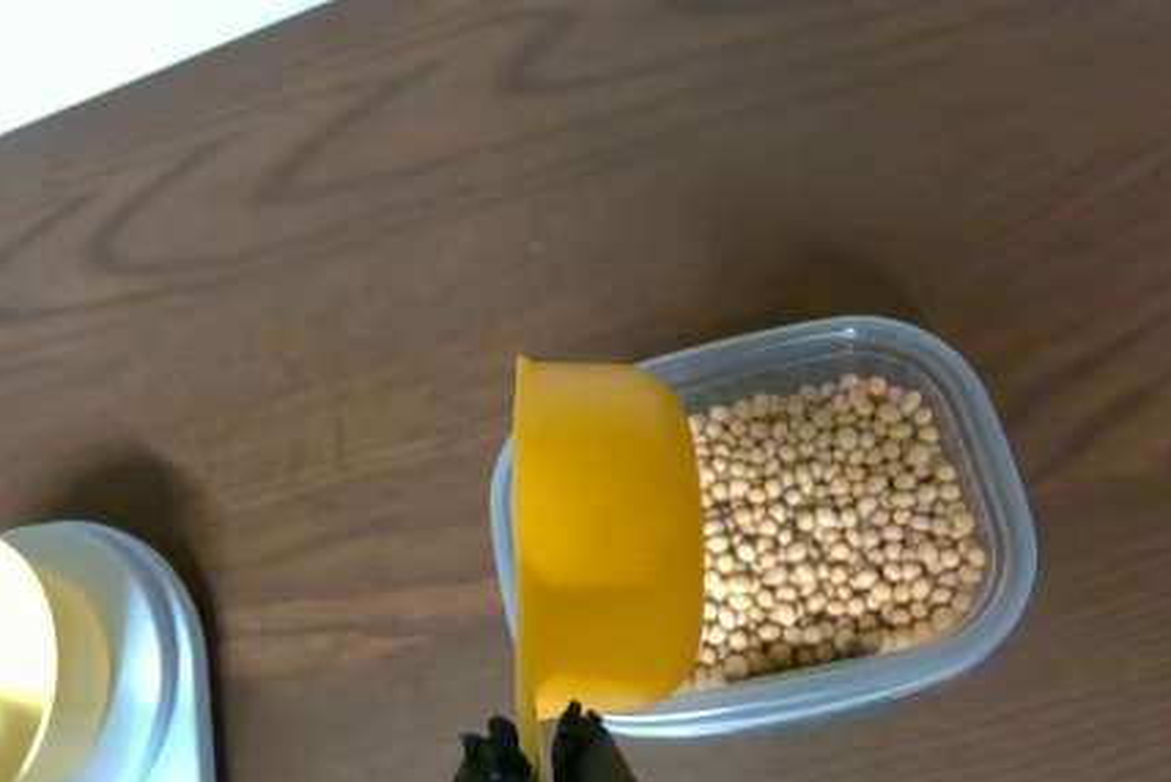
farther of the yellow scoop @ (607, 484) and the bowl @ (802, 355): bowl
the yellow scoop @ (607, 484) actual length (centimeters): 4.3
